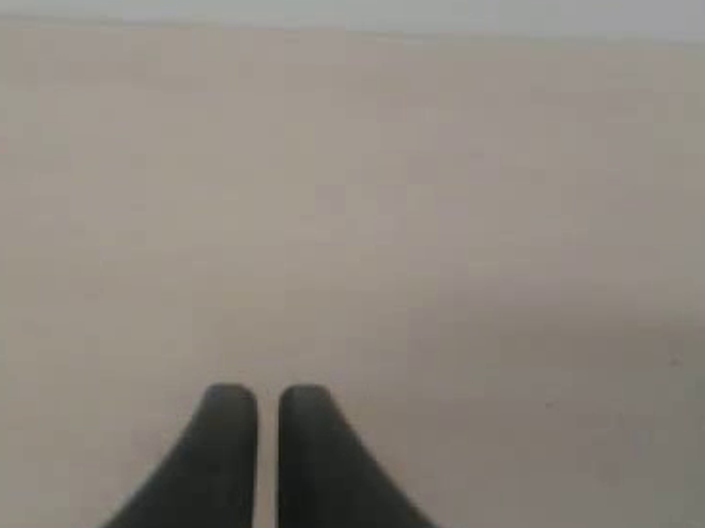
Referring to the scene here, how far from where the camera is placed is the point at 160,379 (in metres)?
0.369

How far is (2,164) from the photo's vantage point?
485mm

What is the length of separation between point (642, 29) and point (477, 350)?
36.6 cm

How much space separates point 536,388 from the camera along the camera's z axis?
0.383m

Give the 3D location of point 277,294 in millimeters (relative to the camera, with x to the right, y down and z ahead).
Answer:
(-33, 14, 417)

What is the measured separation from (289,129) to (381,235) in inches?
4.40

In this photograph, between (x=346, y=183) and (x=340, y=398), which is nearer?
(x=340, y=398)

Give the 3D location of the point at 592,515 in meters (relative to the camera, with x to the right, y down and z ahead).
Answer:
(0.081, 0.085, 0.332)

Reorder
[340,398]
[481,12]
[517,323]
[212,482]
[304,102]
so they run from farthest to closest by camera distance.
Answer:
[481,12], [304,102], [517,323], [340,398], [212,482]

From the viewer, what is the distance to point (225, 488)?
0.284ft

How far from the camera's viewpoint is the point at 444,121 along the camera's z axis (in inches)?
22.10

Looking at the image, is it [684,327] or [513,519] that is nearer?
[513,519]

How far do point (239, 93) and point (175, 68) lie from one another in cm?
5.3

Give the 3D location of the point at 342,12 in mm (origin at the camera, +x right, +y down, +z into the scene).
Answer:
(-7, -173, 646)

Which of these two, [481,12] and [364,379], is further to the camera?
[481,12]

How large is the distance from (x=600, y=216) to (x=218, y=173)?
0.197 meters

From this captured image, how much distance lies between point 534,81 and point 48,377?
0.378m

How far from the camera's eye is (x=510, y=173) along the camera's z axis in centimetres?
51.8

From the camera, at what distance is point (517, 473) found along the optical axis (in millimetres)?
347

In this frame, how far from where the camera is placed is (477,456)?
1.154 ft

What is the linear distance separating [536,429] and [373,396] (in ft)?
0.203

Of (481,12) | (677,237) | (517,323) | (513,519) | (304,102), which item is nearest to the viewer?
(513,519)

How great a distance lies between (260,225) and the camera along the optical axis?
0.459m
